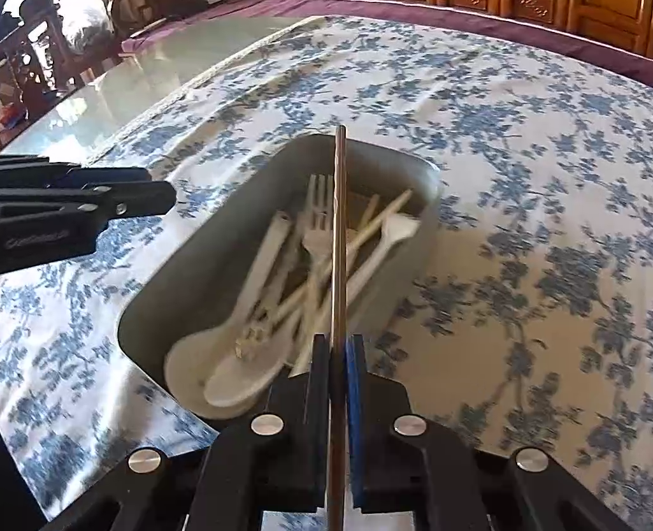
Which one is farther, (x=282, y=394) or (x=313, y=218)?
(x=313, y=218)

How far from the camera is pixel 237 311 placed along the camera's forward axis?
9.47 inches

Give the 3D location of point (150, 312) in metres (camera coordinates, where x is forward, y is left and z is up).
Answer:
(0.220, 0.106, -0.029)

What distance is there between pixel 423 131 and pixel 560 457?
1.002 ft

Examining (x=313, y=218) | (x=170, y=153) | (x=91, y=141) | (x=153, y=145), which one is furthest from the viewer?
(x=91, y=141)

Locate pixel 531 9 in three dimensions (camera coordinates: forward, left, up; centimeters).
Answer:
(89.6, -62.5, 78.1)

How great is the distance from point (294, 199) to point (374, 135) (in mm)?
127

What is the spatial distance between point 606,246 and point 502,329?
0.405ft

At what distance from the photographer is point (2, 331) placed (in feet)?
0.91

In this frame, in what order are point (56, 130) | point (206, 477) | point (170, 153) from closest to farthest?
point (206, 477)
point (170, 153)
point (56, 130)

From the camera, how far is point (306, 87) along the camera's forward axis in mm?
468

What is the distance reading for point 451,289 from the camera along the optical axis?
25.1 centimetres

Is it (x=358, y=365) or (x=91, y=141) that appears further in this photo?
(x=91, y=141)

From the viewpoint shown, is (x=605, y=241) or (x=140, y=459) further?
(x=605, y=241)

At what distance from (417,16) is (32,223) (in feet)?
3.88

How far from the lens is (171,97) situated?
1.714ft

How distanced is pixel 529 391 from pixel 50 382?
0.33m

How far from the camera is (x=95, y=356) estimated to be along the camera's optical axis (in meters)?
0.25

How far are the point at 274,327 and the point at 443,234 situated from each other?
140 millimetres

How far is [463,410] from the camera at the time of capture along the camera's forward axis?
0.20 metres

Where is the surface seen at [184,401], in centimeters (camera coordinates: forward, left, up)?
(18.4, 7.3, -7.0)

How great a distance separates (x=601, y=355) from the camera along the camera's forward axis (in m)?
0.20

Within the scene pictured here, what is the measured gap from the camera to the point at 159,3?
4.555 ft
